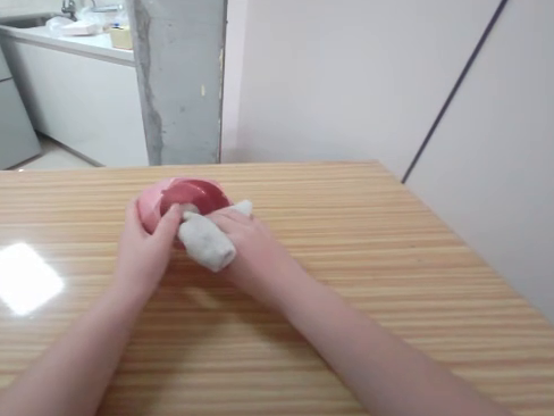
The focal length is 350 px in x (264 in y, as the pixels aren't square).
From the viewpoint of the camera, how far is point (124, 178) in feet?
1.816

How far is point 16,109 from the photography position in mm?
1278

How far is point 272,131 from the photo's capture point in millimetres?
819

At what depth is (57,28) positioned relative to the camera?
0.909 meters

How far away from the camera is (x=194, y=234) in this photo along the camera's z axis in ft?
1.170

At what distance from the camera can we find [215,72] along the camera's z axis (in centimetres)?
62.4

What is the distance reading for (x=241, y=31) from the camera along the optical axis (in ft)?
1.929

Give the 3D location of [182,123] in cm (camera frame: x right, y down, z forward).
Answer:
(-22.3, -26.3, 81.1)

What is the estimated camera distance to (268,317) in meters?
0.417

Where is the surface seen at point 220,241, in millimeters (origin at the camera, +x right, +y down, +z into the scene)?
(-54, 41, 345)

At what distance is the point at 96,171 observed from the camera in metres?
0.538

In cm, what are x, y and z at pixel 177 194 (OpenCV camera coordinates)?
(-12.0, -1.7, 42.7)
